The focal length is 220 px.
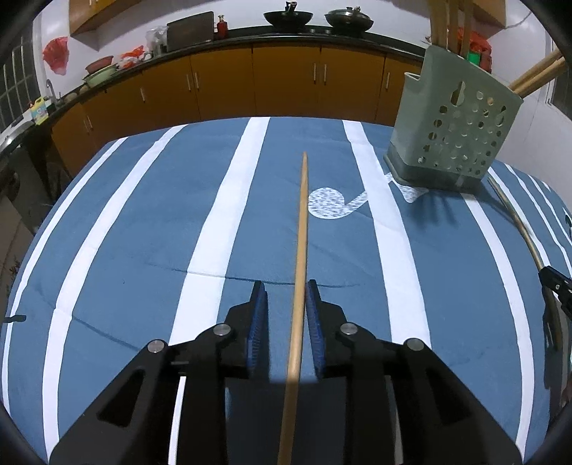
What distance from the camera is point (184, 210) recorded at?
177mm

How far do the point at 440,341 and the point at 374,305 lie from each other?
0.184ft

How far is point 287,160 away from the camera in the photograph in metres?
0.221

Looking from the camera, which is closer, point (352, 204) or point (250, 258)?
point (250, 258)

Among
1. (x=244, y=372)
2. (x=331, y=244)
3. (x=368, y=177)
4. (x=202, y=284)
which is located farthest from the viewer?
(x=368, y=177)

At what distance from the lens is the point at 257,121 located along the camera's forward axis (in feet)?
0.928

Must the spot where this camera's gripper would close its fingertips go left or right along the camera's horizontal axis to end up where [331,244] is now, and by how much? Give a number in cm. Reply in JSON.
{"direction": "right", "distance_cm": 3.3}

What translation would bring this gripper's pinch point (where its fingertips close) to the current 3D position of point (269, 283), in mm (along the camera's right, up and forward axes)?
(-10, 2, 6)

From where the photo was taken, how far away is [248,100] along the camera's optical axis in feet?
3.864

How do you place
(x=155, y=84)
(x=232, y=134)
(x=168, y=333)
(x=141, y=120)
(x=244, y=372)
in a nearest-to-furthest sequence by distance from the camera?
(x=244, y=372)
(x=168, y=333)
(x=232, y=134)
(x=155, y=84)
(x=141, y=120)

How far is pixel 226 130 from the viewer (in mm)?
269

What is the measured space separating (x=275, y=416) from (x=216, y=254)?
11.2cm

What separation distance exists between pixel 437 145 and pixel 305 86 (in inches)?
47.65

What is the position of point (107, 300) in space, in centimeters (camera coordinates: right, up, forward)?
(-13.5, -5.2, 12.0)

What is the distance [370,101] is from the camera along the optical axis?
1120mm

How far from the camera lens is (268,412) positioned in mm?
87

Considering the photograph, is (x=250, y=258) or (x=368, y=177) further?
(x=368, y=177)

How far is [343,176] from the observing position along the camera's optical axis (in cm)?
20.6

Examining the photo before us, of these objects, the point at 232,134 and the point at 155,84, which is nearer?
the point at 232,134

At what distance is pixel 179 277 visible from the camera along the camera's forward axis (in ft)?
0.451

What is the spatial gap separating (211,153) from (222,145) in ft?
0.066

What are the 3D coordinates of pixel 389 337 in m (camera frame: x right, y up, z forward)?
(0.062, -0.063, 0.111)

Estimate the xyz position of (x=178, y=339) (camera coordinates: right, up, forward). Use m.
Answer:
(-0.064, -0.064, 0.110)

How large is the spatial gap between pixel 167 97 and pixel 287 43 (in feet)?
2.748

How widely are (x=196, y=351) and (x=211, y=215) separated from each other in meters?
0.127

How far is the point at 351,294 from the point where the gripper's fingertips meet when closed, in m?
0.042

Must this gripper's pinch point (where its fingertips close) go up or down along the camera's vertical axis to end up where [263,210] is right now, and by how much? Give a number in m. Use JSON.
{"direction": "up", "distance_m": 0.052}
